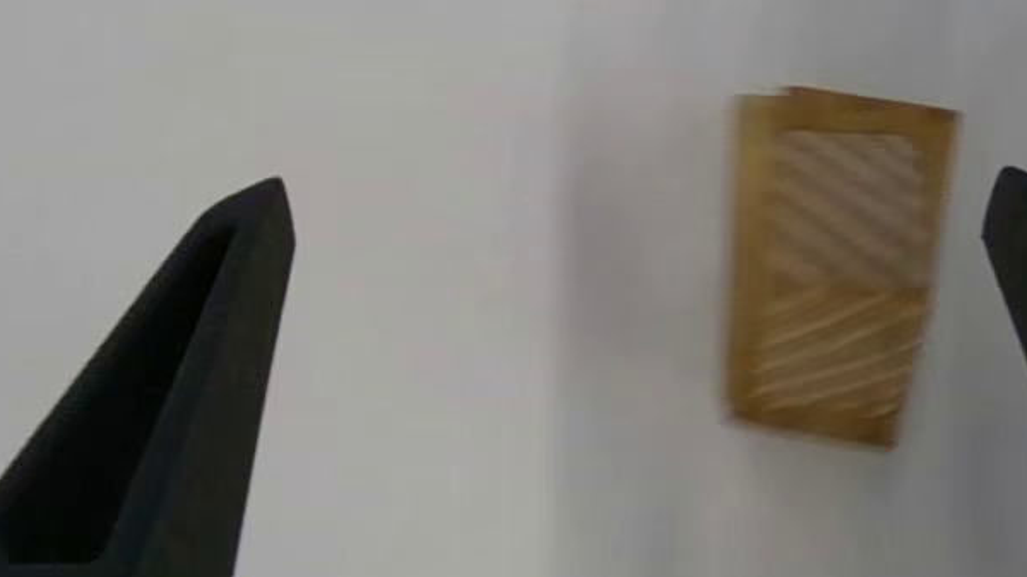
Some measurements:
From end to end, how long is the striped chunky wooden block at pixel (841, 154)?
About 63 millimeters.
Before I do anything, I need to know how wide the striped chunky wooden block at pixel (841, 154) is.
About 35 millimeters.
